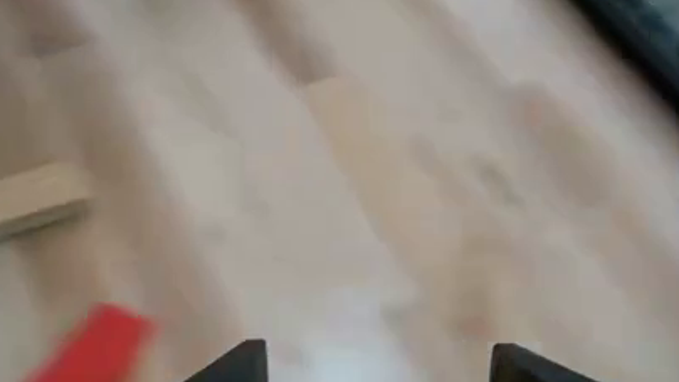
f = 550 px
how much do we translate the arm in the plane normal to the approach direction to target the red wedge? 120 millimetres to the left, 68 millimetres down
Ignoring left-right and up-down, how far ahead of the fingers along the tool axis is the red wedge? 111 millimetres
